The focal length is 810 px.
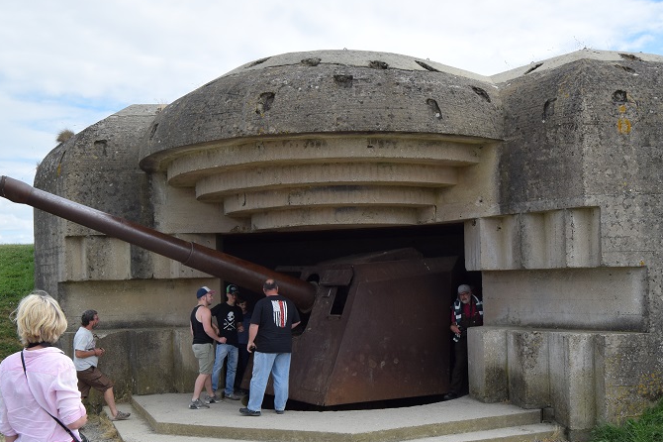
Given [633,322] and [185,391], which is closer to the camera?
[633,322]

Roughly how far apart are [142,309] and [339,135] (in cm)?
357

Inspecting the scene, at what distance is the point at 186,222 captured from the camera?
932 cm

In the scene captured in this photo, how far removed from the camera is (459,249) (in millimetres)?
10292

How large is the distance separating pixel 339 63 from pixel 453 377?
3512mm

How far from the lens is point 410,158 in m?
7.73

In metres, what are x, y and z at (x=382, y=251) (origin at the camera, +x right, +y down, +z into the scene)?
(0.58, 0.35, 9.29)

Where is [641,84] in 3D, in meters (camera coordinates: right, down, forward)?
(2.79, -1.23, 7.27)

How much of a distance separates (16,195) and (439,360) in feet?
14.8

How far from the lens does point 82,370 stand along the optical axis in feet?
26.4

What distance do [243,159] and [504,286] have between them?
9.58ft

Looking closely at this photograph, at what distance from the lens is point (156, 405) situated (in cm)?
828

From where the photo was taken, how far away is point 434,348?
8.64 meters

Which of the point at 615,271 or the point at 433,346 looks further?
the point at 433,346

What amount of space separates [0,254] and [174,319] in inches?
218

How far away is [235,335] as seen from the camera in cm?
865

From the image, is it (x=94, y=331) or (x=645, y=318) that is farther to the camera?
(x=94, y=331)

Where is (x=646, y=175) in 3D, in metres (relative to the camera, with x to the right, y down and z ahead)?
(2.77, -0.40, 7.09)

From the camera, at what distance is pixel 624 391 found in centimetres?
686

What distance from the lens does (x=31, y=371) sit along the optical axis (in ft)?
11.0

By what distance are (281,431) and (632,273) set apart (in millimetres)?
3332
